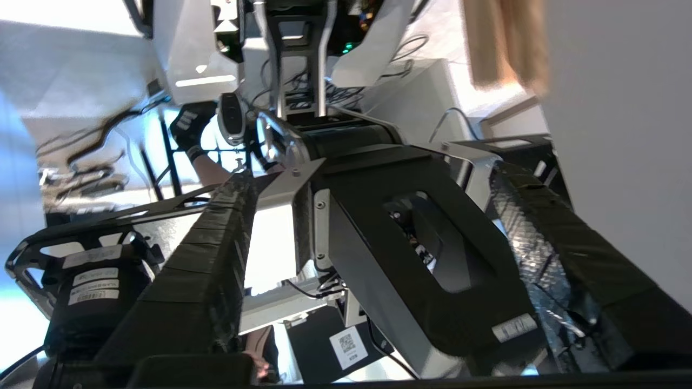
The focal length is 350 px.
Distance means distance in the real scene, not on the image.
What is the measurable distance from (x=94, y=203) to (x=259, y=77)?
141.9cm

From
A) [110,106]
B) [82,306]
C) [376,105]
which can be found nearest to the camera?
[82,306]

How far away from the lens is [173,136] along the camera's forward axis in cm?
136.2

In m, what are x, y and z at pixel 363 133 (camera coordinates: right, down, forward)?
(0.029, -0.101, 0.537)

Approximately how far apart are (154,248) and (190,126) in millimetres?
1060

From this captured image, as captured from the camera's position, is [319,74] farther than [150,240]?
Yes

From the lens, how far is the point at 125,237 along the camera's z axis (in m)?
0.36

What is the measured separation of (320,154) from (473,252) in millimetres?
245

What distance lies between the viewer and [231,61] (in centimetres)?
73.0

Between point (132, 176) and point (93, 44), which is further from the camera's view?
point (132, 176)

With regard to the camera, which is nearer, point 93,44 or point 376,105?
point 93,44

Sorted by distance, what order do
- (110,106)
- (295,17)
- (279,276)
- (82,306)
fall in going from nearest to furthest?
(82,306)
(279,276)
(295,17)
(110,106)

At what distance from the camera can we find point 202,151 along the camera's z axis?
52.14 inches

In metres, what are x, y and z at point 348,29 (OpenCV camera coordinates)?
(0.012, -0.370, 0.767)

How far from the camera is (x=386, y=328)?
0.35m

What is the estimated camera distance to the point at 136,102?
1175 millimetres

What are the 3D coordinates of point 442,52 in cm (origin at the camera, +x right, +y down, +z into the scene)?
(38.2, -57.0, 135.4)

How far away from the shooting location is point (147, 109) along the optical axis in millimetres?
1224

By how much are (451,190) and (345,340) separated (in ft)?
2.33

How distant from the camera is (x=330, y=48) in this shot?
79.0 cm

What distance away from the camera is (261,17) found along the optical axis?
0.65 metres

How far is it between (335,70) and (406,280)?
2.168 feet

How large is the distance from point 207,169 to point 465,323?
3.924ft
